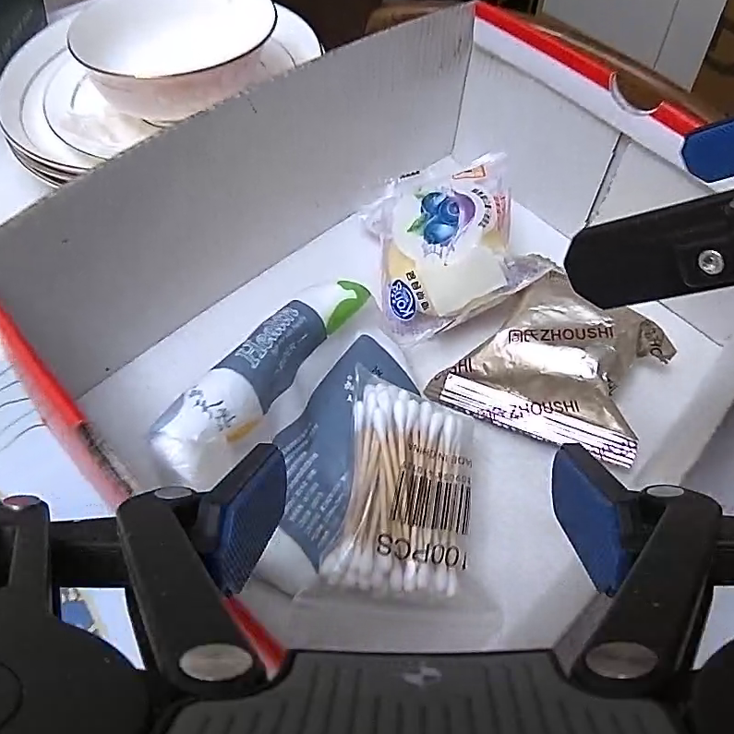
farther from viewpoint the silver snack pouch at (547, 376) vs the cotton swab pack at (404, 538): the silver snack pouch
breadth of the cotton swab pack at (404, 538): 44 mm
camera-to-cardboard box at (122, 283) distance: 267 mm
